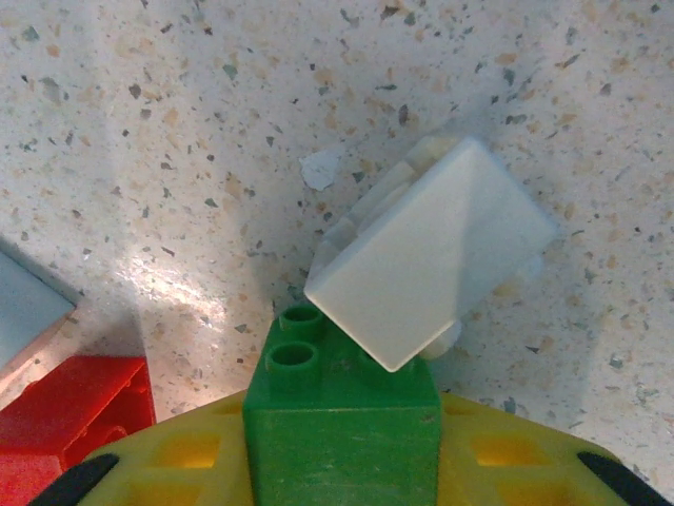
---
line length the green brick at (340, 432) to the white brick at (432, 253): 3.3 cm
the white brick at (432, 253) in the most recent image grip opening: 3.1 cm
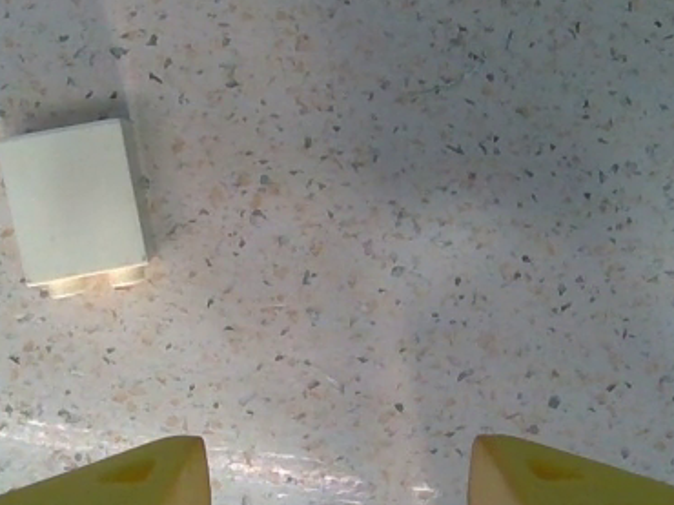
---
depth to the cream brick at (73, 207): 18.0 cm
